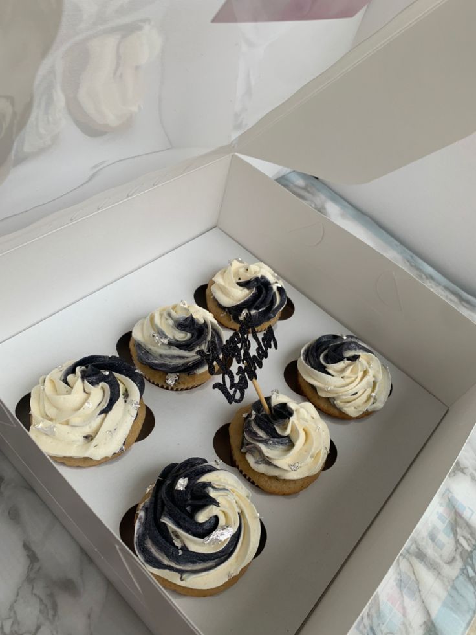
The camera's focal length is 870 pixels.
From where the picture was taken, the black frosting swirl at (181, 520) is about 46.4 centimeters away.
The picture puts the wooden topper stick at a depth of 50.7 centimeters.
From the camera's viewpoint, the farther of the spot at (321, 544) and the spot at (75, 26) is the spot at (321, 544).
